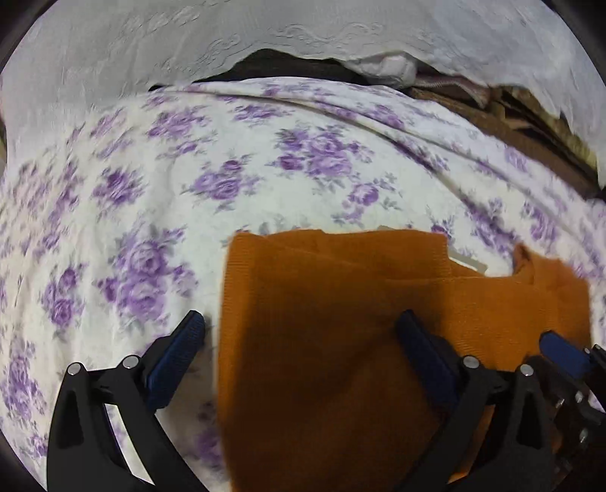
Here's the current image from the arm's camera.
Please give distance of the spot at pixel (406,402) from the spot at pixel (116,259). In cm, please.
18.1

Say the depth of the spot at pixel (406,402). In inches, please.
3.1

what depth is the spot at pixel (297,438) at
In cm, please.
7.3

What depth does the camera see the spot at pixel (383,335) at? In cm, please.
9.7

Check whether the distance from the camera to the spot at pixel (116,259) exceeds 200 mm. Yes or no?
no

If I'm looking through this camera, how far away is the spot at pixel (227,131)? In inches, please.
7.5

